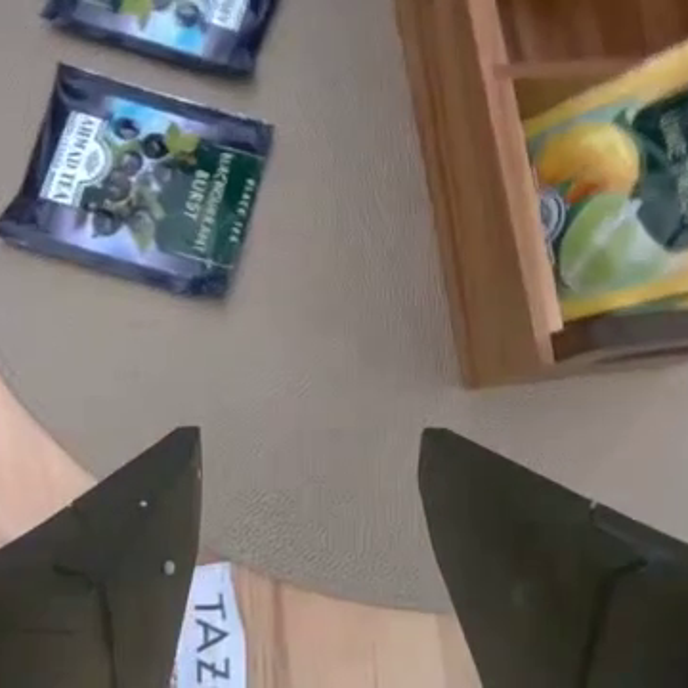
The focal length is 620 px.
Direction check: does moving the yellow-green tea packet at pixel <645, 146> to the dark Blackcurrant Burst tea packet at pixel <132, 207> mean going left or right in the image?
left
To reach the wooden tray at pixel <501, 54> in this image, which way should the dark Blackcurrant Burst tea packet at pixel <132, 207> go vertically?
up
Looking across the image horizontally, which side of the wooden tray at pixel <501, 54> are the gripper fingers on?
left
